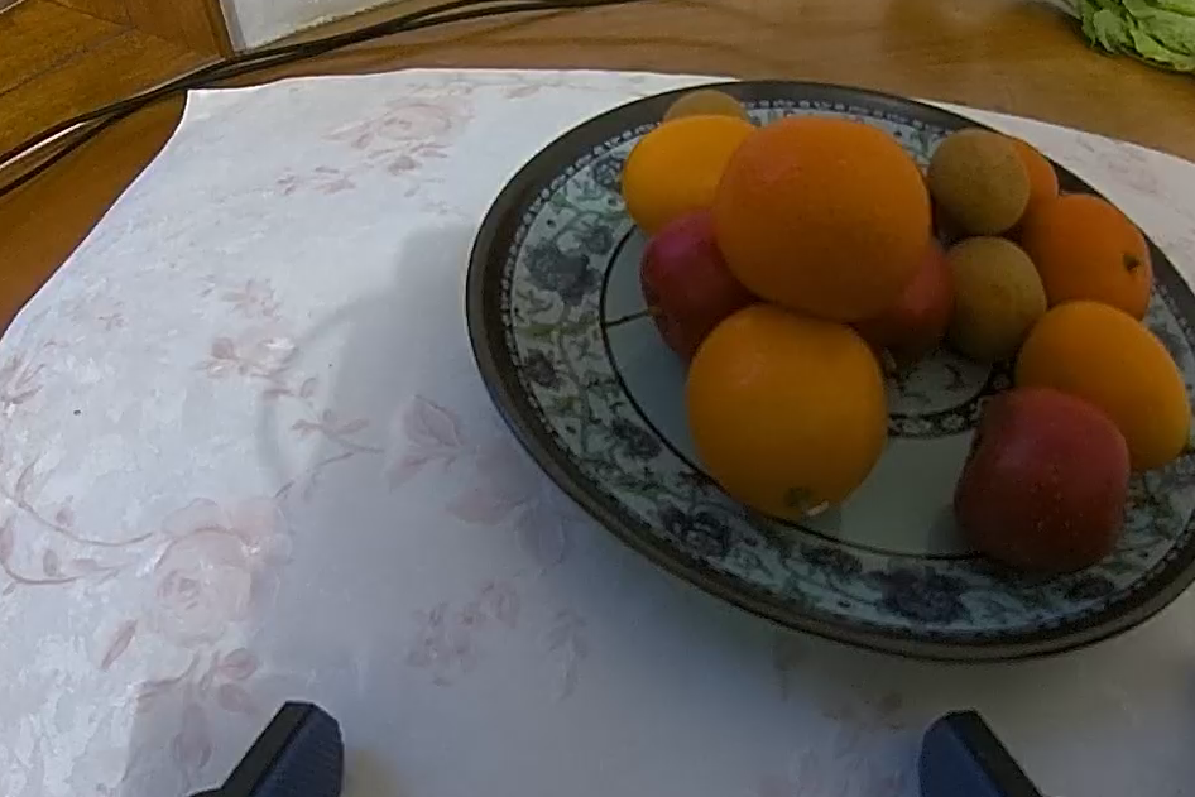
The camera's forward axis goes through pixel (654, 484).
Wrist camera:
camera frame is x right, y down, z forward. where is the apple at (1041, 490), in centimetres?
(6.5, -0.2, 11.0)
